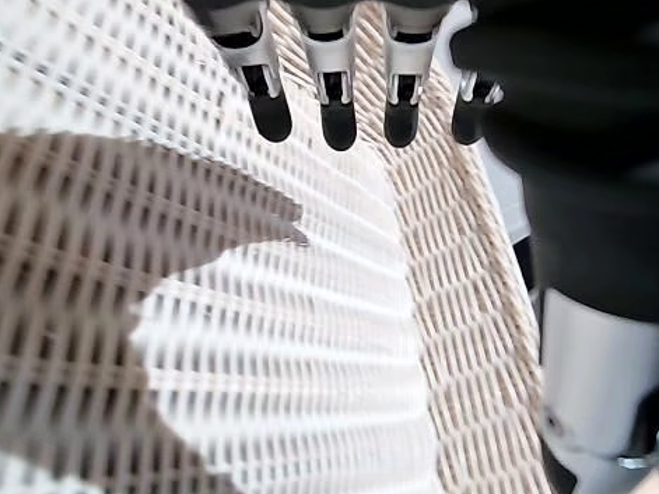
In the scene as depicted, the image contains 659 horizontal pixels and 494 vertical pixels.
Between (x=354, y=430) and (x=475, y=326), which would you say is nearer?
(x=354, y=430)

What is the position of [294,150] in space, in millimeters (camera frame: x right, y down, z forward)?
(-16, -45, 205)

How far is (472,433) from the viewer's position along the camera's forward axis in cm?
20.3

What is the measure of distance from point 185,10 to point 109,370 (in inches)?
5.71

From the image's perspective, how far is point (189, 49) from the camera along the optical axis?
0.564 ft

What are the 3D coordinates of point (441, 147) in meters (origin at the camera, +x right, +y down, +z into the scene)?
(0.072, -0.064, 0.278)

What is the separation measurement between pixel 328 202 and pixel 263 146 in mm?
42

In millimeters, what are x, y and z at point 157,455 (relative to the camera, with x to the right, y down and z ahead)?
(-41, 49, 104)

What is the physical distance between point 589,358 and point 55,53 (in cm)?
14.7

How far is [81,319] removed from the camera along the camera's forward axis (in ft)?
0.34

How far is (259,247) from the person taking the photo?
0.16 metres

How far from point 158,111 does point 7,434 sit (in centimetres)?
10.2

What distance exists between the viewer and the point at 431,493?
7.34 inches

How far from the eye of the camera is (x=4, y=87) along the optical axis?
0.358 ft

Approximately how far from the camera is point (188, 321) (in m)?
0.12

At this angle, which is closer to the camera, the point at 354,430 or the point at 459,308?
the point at 354,430

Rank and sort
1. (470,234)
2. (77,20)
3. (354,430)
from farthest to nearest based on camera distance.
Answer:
1. (470,234)
2. (354,430)
3. (77,20)

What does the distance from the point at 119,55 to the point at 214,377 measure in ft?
0.34

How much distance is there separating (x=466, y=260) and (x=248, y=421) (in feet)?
0.53

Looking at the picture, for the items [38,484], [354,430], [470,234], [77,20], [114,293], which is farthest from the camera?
[470,234]

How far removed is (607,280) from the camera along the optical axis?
58 mm

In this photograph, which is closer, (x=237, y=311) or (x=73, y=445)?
(x=73, y=445)

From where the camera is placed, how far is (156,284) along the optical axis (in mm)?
121
